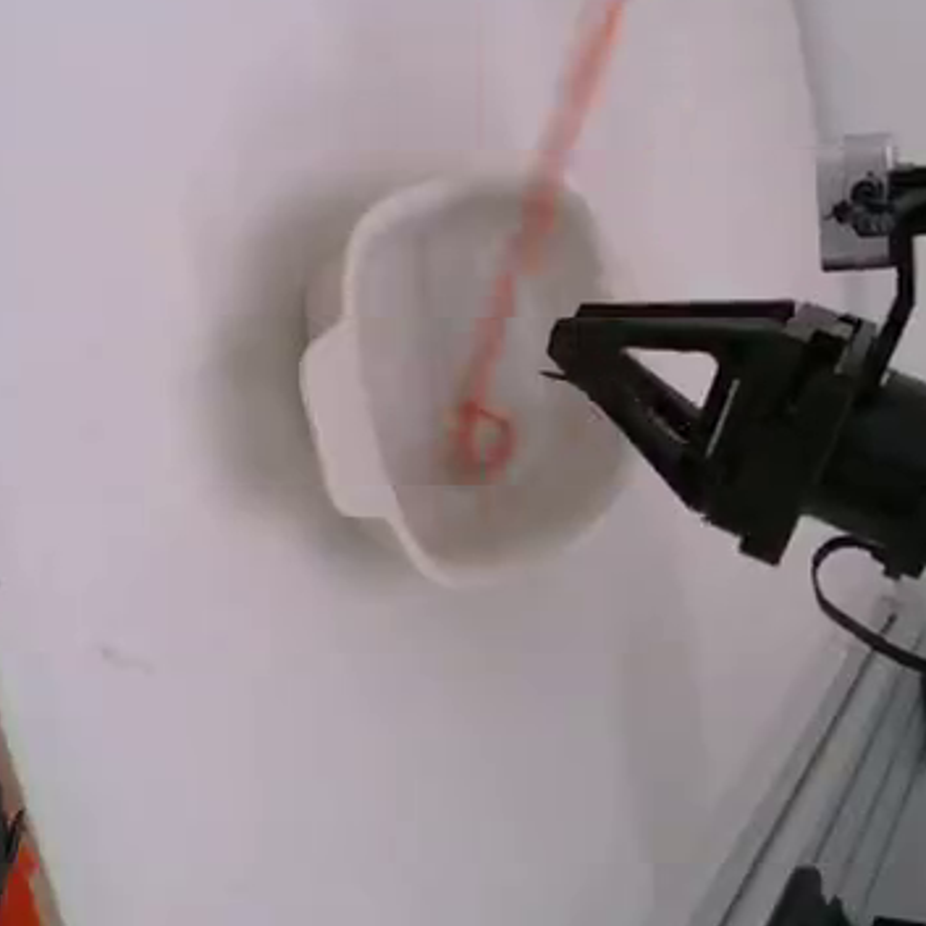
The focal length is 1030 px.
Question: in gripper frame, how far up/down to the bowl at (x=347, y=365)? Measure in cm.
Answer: down 5.6

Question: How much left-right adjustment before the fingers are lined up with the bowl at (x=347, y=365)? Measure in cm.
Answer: left 4.9

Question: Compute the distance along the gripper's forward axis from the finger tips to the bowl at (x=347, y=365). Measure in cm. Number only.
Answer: 22.5

